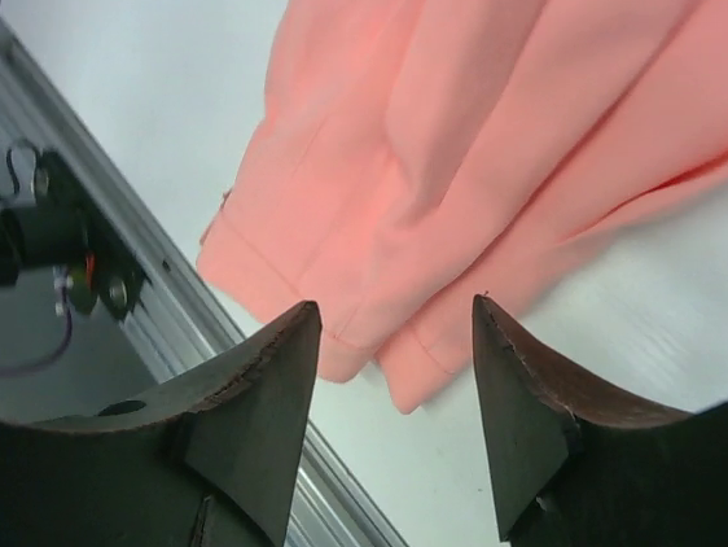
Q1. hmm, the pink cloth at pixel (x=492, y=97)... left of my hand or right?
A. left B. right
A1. B. right

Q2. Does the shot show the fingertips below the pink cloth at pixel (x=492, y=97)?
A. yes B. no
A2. A. yes

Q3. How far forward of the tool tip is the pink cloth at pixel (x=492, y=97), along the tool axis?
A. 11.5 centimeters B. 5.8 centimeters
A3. A. 11.5 centimeters

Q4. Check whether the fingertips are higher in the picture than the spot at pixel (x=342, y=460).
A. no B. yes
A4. B. yes

